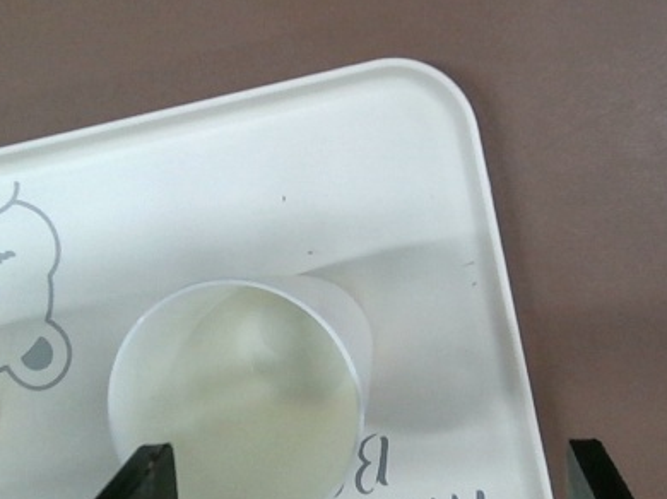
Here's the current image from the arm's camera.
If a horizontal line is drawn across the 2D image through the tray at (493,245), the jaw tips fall below it.
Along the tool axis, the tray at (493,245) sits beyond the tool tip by 10.0cm.
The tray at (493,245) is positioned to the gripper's right.
